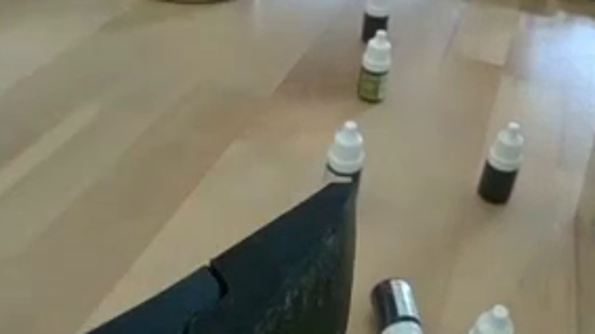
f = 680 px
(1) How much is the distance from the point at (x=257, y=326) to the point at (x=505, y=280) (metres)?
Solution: Close to 0.291 metres.
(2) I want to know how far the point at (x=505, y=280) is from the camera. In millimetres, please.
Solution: Roughly 334 millimetres from the viewpoint.
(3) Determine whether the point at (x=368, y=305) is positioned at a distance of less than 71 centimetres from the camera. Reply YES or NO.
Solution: YES
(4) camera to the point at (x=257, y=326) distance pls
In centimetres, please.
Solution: About 6.7 centimetres.
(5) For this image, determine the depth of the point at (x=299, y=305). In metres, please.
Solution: Somewhere near 0.078 metres.
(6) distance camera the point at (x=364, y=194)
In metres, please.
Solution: 0.379 metres or so.
